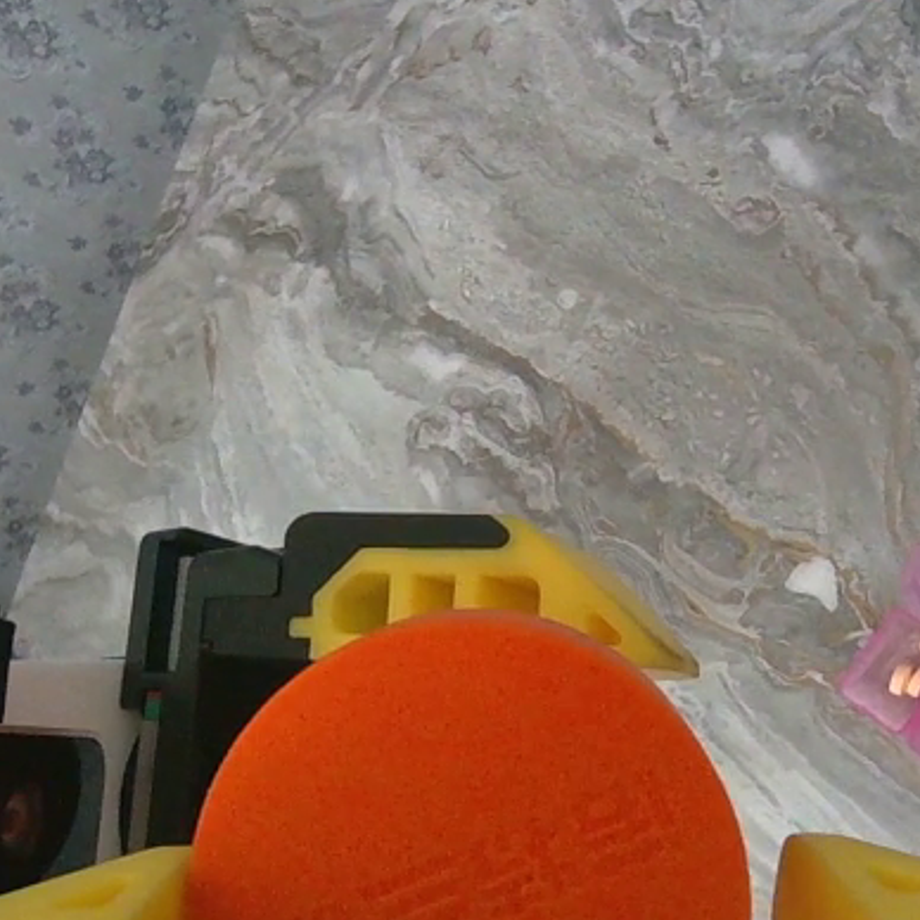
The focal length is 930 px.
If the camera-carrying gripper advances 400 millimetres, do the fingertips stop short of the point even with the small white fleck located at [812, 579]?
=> no
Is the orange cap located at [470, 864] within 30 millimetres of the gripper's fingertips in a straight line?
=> yes
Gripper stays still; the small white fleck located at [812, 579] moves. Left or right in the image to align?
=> left
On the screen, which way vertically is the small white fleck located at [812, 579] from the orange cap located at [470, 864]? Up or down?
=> up
